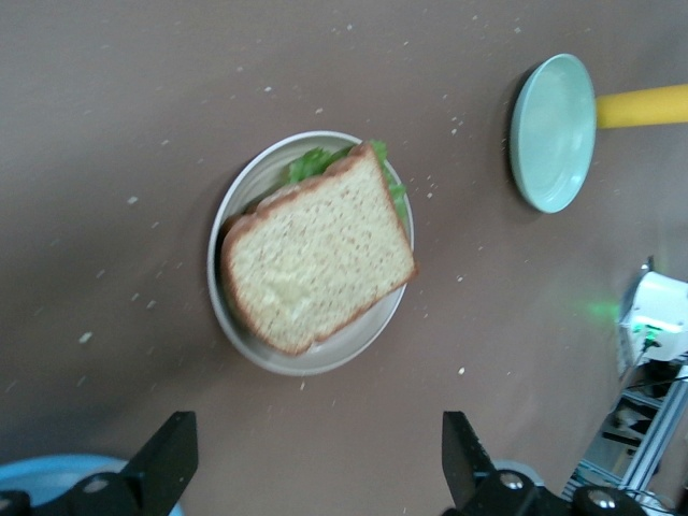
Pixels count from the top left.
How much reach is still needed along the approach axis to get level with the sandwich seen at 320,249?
13.1 cm.
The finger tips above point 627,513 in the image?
Yes.
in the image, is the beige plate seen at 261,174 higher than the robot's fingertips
Yes.
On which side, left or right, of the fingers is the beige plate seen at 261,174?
Left.
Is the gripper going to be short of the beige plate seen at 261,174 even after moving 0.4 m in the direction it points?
No.
